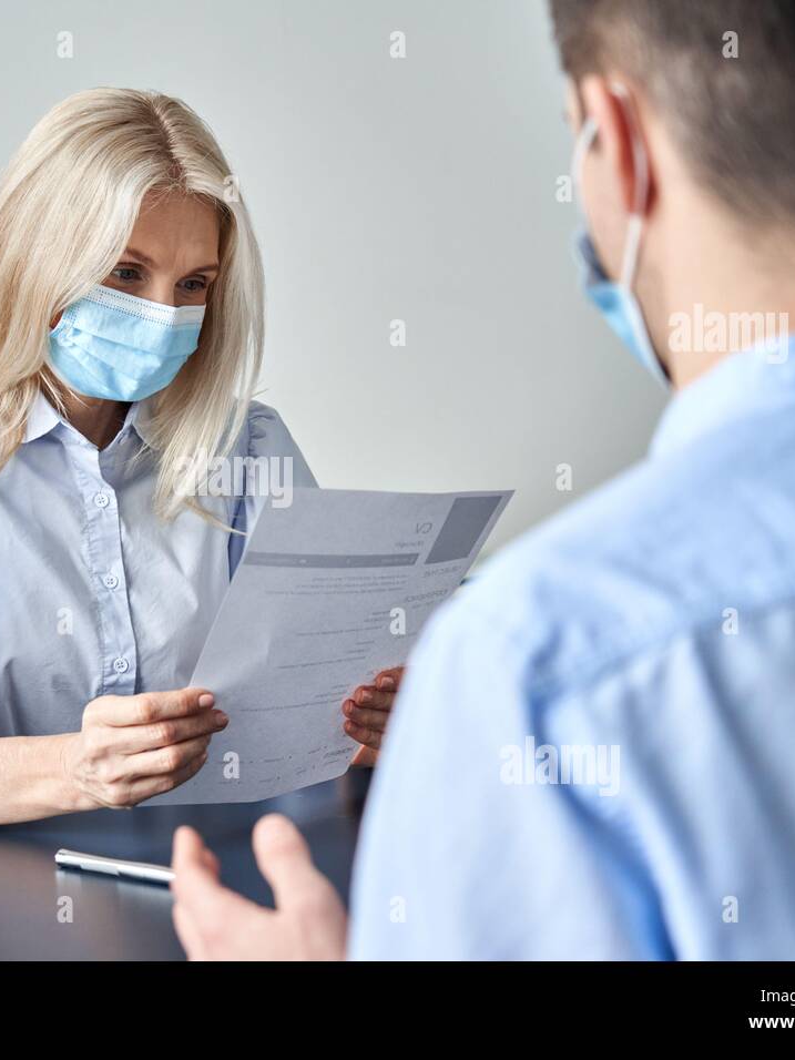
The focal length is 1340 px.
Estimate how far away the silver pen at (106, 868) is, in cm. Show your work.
Edges: (53, 858), (173, 878)
Actual span across the view ≈ 9.5 cm
Span in pixels = √((173 - 53)² + (878 - 858)²) = 122 px
Depth = focal length × actual span / span in pixels = 1340 × 9.5 / 122 = 104.3 cm
